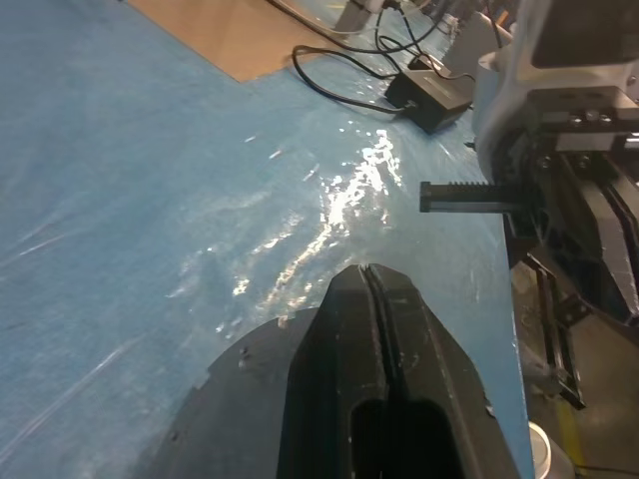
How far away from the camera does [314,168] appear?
34.0 centimetres

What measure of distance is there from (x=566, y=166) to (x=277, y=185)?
0.200 meters

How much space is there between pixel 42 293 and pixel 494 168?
0.197 meters

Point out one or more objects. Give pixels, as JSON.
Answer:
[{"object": "small black box", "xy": [431, 99]}]

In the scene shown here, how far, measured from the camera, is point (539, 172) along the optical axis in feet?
0.475

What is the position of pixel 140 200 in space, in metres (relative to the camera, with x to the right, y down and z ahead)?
(-0.100, -0.024, 0.222)

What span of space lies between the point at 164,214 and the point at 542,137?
19.0cm

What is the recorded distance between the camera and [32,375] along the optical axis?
13.9 cm

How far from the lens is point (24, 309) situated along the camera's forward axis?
0.500 ft

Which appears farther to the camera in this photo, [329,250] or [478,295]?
[478,295]

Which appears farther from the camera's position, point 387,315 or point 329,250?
point 329,250

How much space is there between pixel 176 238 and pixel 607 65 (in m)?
0.212

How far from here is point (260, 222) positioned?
26.0cm

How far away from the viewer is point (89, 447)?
13.3 cm

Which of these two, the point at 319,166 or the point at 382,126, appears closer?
the point at 319,166

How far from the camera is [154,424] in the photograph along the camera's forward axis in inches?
5.77

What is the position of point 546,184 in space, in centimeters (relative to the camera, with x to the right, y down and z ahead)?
(8.3, -2.1, 14.1)

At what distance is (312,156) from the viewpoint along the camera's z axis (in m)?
0.352
